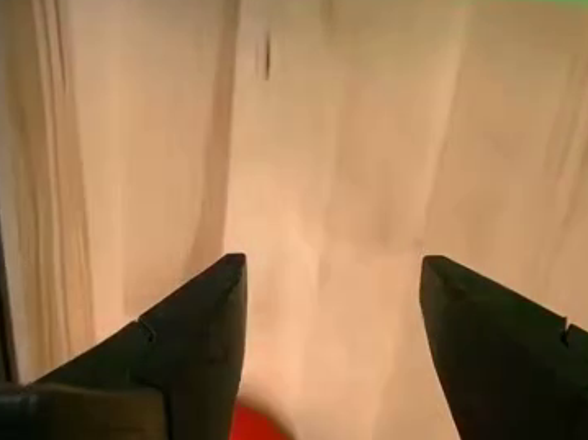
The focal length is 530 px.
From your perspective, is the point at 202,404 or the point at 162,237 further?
the point at 162,237

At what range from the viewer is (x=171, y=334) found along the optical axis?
0.071 metres

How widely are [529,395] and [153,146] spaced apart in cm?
18.3

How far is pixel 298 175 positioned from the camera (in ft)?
0.744

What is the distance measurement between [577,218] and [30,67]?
243 mm

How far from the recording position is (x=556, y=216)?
241mm

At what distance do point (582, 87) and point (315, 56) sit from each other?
11.2cm

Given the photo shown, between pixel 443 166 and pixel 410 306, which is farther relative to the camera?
pixel 410 306

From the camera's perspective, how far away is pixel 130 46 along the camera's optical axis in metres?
0.201

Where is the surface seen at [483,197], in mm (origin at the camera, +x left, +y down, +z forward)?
(-84, -10, 235)

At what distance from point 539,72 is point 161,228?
0.173 m

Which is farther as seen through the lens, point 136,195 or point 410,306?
point 410,306

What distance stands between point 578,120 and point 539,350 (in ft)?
0.619

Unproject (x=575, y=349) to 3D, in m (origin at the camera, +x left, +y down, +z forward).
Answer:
(-0.036, 0.016, 0.067)

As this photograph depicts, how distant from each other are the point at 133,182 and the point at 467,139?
0.470 ft

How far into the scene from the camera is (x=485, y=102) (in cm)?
21.7

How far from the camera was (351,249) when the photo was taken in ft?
0.802

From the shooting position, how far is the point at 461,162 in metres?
0.227

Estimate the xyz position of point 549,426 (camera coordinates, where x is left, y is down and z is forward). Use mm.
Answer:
(-31, 25, 64)

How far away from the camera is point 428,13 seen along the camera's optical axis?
201 mm

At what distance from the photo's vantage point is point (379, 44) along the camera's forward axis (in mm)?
205

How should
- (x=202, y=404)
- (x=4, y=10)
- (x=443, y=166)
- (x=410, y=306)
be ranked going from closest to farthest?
1. (x=202, y=404)
2. (x=4, y=10)
3. (x=443, y=166)
4. (x=410, y=306)

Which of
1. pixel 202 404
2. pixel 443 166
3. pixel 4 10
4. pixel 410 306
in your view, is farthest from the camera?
pixel 410 306
